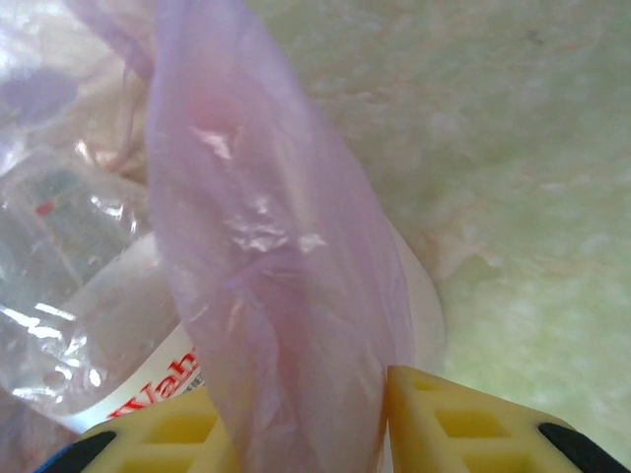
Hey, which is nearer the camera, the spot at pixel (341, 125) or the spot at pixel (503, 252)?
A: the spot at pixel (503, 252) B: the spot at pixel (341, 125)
A
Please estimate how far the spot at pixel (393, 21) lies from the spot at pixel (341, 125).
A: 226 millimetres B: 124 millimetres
B
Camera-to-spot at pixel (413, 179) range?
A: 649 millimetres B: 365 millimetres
B
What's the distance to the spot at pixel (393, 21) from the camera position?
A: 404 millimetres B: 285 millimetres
A
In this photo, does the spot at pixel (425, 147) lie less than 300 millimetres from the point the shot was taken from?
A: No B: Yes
A
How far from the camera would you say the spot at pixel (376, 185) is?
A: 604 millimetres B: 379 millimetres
B
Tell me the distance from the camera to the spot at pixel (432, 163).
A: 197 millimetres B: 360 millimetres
B
